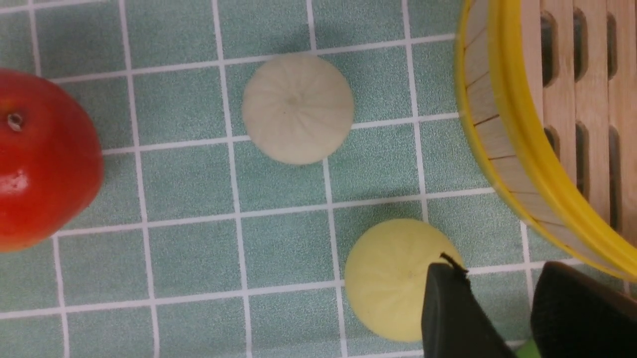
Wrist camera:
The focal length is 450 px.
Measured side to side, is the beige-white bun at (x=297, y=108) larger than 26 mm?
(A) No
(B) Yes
(B) Yes
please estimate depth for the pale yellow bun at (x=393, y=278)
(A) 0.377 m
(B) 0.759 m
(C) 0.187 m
(C) 0.187 m
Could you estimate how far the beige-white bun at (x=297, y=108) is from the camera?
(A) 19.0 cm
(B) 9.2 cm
(A) 19.0 cm
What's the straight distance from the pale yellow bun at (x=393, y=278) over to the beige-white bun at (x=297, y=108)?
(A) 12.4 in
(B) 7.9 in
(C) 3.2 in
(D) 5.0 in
(C) 3.2 in
